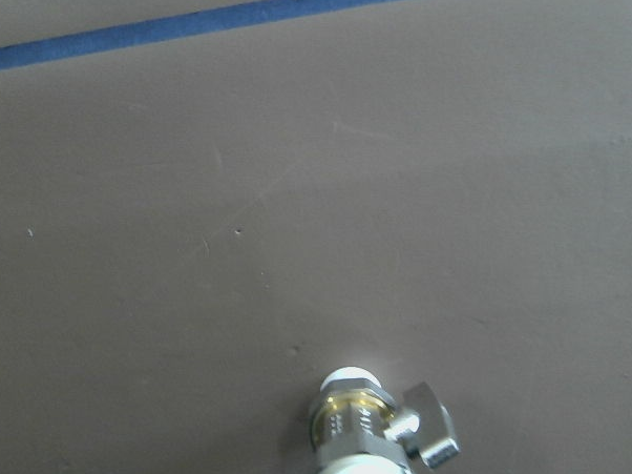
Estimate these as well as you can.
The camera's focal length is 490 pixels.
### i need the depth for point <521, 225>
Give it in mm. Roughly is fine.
228 mm

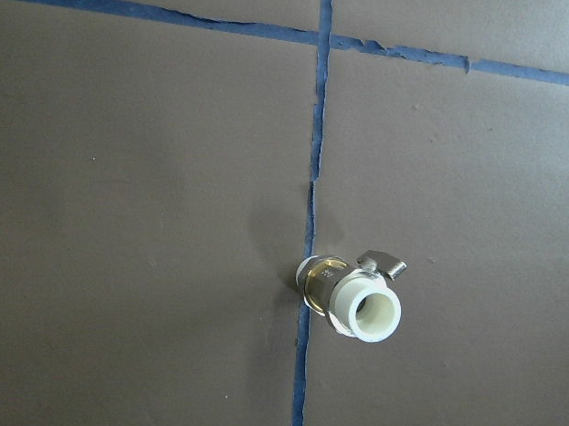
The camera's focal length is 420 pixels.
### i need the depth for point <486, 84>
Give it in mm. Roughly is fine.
354 mm

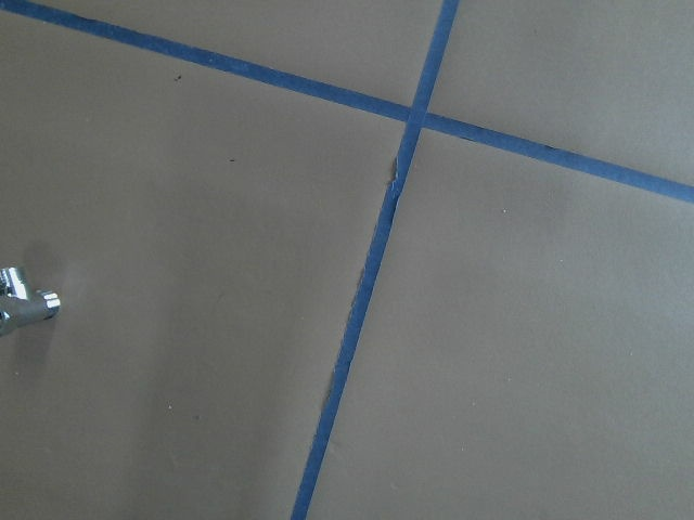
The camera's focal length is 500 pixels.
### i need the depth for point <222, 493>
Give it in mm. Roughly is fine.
347 mm

